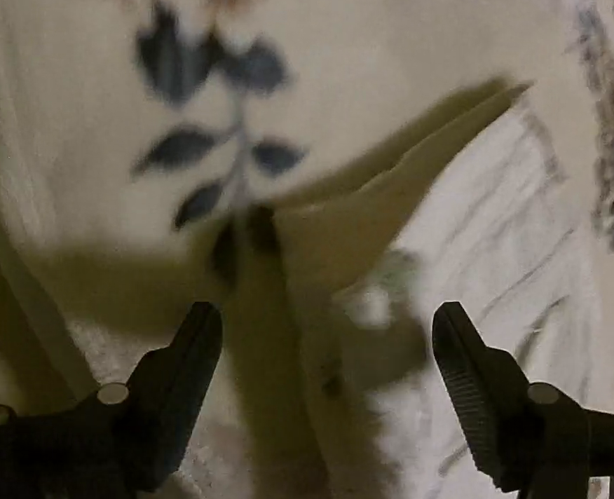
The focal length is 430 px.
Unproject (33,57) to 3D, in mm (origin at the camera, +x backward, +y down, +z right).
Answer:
(-88, -48, -73)

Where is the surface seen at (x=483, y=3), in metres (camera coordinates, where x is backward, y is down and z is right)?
(-0.181, -0.125, 0.092)

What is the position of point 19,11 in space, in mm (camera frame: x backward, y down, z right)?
(-81, -59, -77)

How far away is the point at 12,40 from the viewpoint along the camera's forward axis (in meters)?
0.081

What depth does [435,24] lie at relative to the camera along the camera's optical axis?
163 mm

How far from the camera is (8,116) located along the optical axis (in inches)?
3.35

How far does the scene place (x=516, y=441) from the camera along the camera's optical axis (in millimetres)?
71

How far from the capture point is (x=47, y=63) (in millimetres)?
90

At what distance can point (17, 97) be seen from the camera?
0.086 meters

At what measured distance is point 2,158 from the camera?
8.6 centimetres

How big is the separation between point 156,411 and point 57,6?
103 millimetres

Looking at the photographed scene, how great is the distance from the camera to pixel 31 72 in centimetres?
8.8

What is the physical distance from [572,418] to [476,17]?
18.9 cm

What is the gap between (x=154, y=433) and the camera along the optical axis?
0.072m
